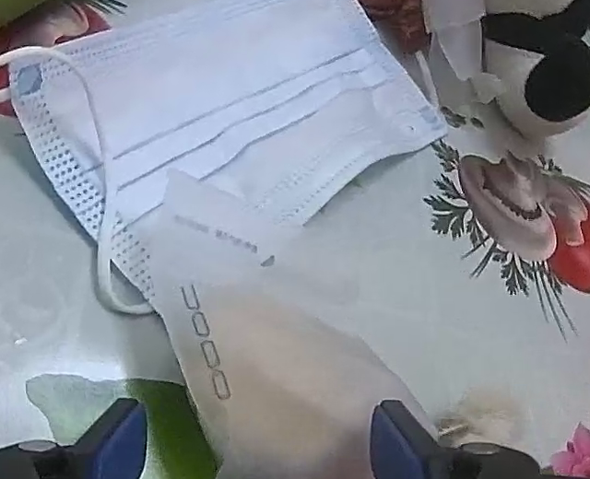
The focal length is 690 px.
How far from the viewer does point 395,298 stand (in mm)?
242

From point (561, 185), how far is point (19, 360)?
10.77 inches

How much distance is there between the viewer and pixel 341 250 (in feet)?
0.792

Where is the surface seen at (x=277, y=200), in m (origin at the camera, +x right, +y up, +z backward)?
(-0.006, 0.013, -0.233)

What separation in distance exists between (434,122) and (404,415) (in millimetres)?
194

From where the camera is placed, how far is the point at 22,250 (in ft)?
0.601

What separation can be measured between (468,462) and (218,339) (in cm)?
7.4

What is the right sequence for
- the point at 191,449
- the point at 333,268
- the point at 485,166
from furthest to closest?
the point at 485,166 → the point at 333,268 → the point at 191,449

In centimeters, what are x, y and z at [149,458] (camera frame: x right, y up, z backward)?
(-3.7, -5.7, -17.1)

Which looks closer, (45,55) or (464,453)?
(464,453)

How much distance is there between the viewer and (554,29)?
302 mm

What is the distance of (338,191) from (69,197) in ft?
0.319

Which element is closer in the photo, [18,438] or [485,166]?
[18,438]

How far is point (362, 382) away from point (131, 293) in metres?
0.070

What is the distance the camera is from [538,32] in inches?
11.90

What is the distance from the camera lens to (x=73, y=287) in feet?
0.607

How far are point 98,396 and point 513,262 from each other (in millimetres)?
186

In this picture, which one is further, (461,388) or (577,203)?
(577,203)

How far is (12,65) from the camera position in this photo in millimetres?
186

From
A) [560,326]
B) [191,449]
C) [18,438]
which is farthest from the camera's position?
[560,326]

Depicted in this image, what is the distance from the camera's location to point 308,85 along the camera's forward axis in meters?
0.270

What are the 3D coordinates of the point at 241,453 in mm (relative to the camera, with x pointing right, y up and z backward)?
(-12, -48, -151)

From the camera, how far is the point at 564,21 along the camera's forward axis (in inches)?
12.10
